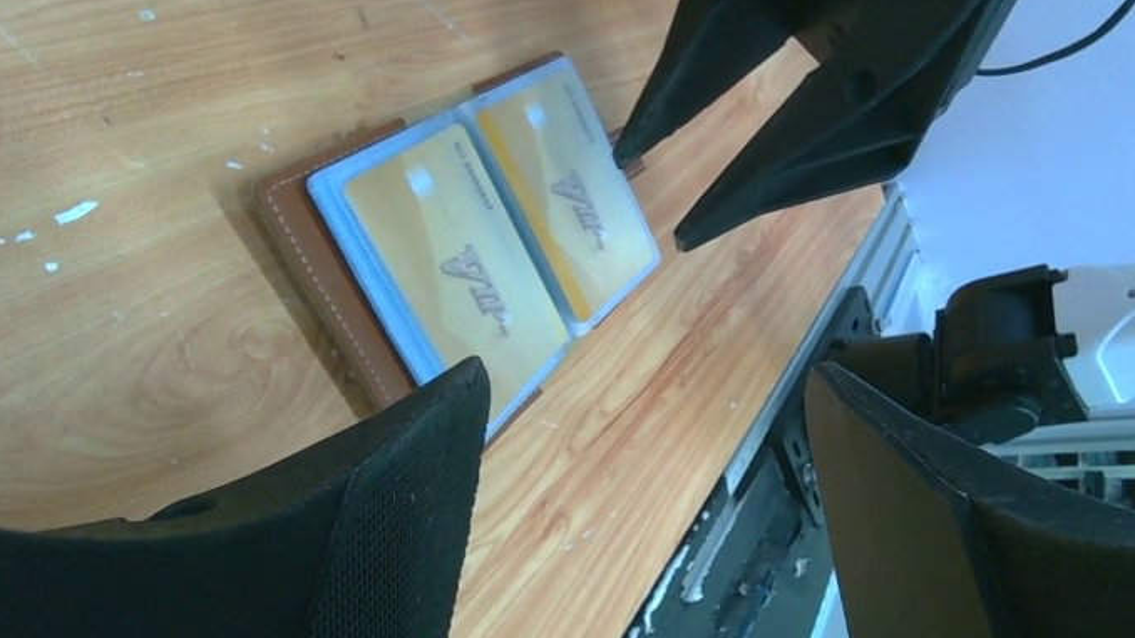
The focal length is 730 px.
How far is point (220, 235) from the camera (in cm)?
18.3
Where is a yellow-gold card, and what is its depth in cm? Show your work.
Position in the image: (538, 121)
Edge pixels: (515, 79), (620, 300)
Span in the image = √((620 − 515)² + (300 − 79)²) = 245 px
Actual span ≈ 9.2 cm
Distance = focal length × actual span ÷ span in the image = 730 × 9.2 ÷ 245 = 27.4 cm
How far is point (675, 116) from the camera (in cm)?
23.7
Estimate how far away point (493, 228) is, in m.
0.242
